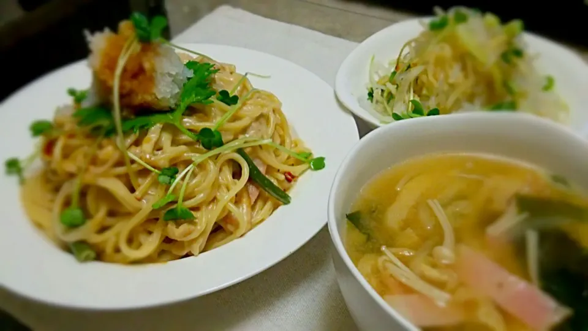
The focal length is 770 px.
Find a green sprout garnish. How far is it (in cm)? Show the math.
Pixel: (179, 208)
Edge pixels: (176, 219), (192, 166)
Size in pixels = √((192 − 176)² + (219 − 166)²) = 55 px
Real size ≈ 3.3 cm
Depth = focal length × real size ÷ size in pixels = 770 × 3.3 ÷ 55 = 46.2 cm
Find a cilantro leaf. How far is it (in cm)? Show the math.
Pixel: (197, 85)
Edge pixels: (182, 113), (207, 63)
Size in pixels = √((207 − 182)² + (113 − 63)²) = 56 px
Real size ≈ 3.5 cm
Depth = focal length × real size ÷ size in pixels = 770 × 3.5 ÷ 56 = 48.1 cm
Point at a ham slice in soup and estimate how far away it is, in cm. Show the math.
Pixel: (425, 311)
Edge pixels: (384, 300), (463, 320)
Size in pixels = √((463 − 384)² + (320 − 300)²) = 81 px
Real size ≈ 3.6 cm
Depth = focal length × real size ÷ size in pixels = 770 × 3.6 ÷ 81 = 34.2 cm
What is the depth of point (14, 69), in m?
0.512
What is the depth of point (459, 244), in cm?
36.1
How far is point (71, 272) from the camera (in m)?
0.413
